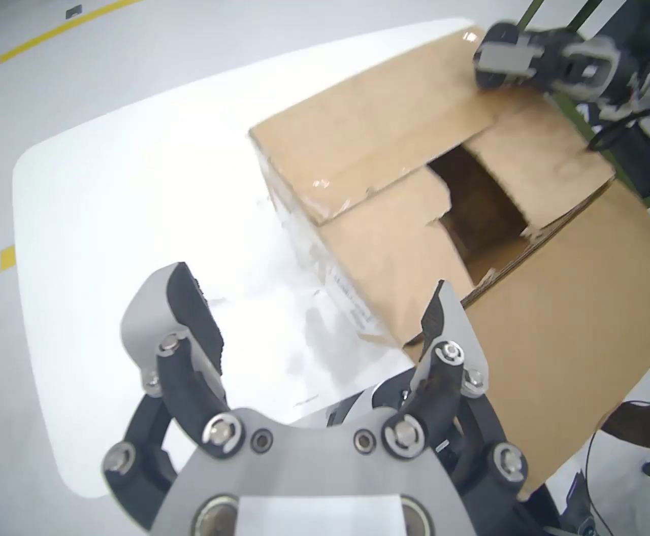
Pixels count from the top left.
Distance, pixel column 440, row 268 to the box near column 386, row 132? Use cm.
The distance is about 13.8 centimetres.
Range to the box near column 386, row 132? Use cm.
Around 22.7 centimetres.
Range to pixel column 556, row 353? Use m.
The depth is 0.183 metres.
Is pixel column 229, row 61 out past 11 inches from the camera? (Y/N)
Y
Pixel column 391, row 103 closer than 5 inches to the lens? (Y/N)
N
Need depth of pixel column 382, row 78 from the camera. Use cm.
Somewhere near 24.1 centimetres.
